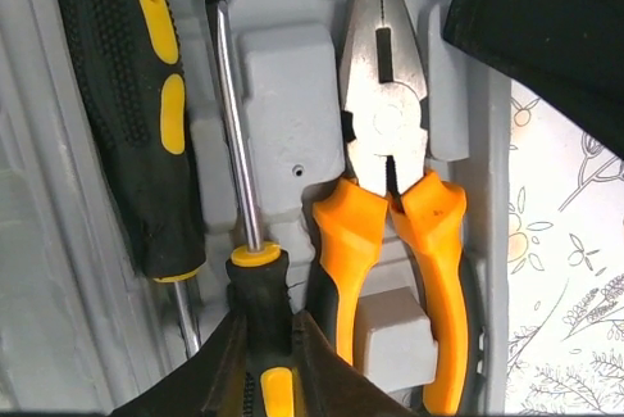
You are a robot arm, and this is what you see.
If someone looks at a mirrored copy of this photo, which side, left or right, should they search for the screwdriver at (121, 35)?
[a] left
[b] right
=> b
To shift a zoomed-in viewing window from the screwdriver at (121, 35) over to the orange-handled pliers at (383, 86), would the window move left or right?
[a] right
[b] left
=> a
